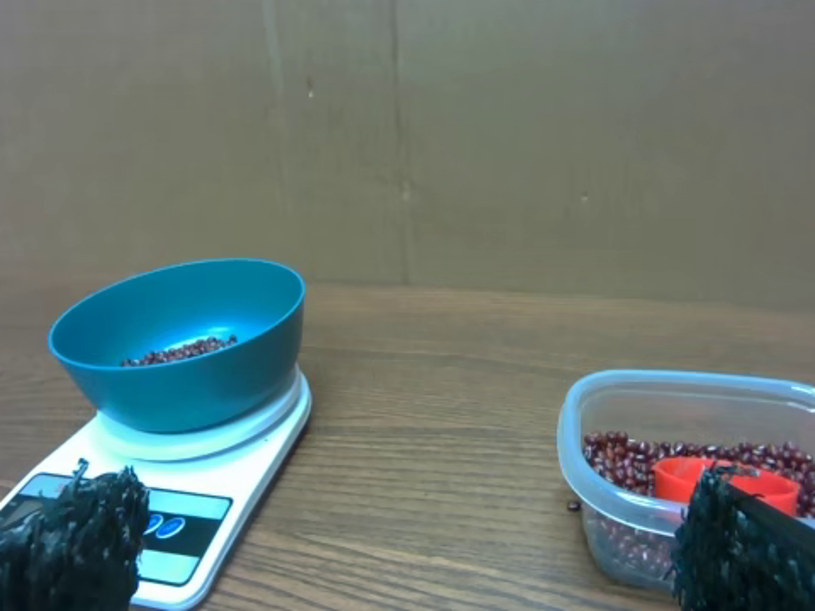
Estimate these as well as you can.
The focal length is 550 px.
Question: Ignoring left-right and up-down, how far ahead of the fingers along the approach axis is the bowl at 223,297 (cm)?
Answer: 34.9

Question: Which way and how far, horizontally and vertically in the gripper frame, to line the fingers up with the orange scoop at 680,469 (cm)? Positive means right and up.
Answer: (+14.0, -13.5)

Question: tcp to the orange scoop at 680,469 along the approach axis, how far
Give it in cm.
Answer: 16.3

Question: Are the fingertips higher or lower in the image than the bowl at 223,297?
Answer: Lower.

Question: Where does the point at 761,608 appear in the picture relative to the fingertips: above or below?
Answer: Below.

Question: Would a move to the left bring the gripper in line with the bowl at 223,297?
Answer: Yes.

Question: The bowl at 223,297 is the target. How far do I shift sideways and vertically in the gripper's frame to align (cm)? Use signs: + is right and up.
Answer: (-16.7, -11.7)

